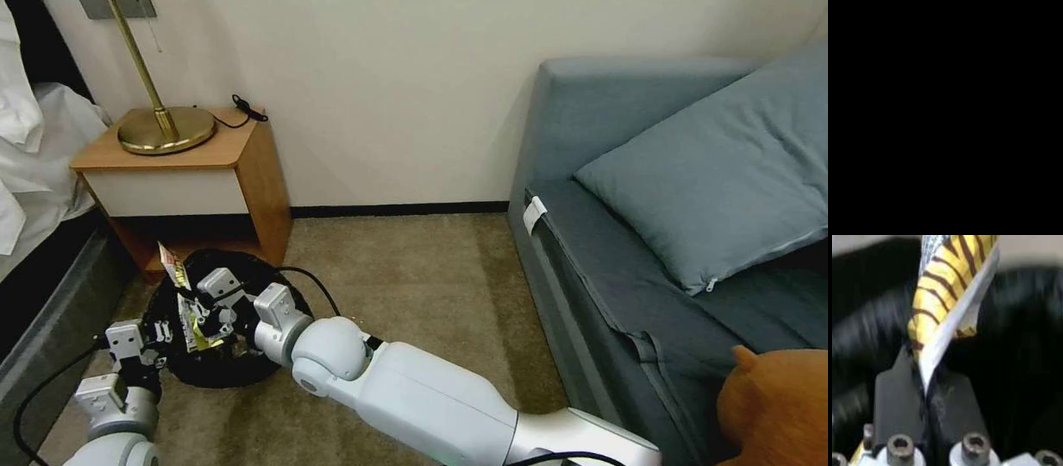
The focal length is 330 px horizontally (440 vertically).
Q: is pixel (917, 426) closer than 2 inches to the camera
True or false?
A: False
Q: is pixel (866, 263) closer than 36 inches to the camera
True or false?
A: True
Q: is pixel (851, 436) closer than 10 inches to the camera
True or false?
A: True
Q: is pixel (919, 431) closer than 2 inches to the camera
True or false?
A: False
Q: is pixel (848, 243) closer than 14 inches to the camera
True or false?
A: False
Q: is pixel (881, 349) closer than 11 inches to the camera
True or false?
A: True
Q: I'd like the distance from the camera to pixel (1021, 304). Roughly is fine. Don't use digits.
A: Eight inches
